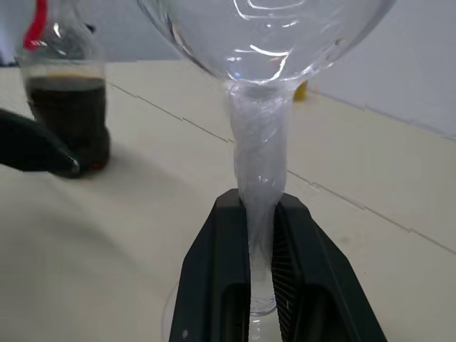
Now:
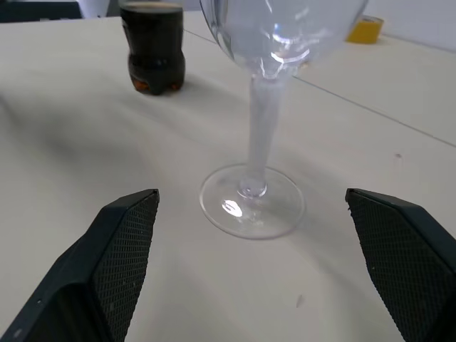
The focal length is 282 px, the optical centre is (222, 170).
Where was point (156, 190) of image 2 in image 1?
on the gripper
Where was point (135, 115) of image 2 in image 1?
[41, 212]
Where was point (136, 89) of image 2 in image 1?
[48, 171]
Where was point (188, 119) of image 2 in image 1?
[113, 211]
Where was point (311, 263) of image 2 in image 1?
out of view
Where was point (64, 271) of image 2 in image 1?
on the gripper
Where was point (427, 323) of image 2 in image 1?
on the gripper
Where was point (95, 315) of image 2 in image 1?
on the gripper
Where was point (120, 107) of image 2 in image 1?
[23, 201]
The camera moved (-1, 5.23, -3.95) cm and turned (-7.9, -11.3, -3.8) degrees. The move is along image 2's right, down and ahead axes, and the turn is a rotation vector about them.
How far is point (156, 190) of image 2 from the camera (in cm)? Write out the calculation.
Match in image 1: it moves with the camera, so can't triangulate
Estimated depth ≈ 10.2 cm
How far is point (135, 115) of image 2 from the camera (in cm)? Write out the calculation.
Match in image 1: (41, 212)
Lens distortion: small
Corrected for the turn = (41, 212) rotated by (7.9, 11.3, 3.8) degrees = (112, 162)
Shift in y = 162 − 115 = 47 px
Pixels from centre = 162 − 170 = -8 px
Depth = (focal length × move down − pixels from centre × move ahead) ÷ shift = (282 × 5.23 − (-8) × (-3.95)) ÷ 47 = (1474.86 − 31.6) ÷ 47 = 1443.26 ÷ 47 = 30.7 cm
